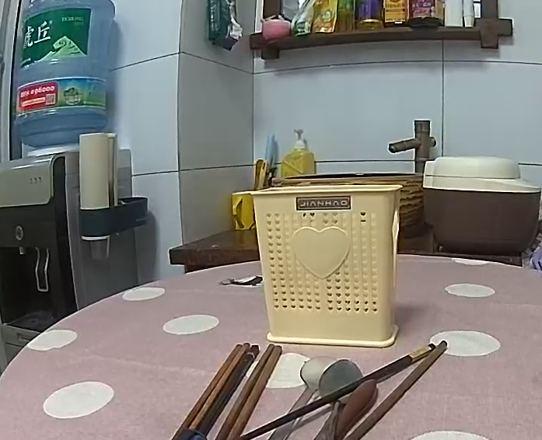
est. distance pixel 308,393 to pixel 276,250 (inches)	6.4
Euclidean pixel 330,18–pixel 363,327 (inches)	43.6
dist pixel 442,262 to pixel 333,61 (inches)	33.1
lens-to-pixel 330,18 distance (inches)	51.8
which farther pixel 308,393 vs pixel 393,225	pixel 393,225
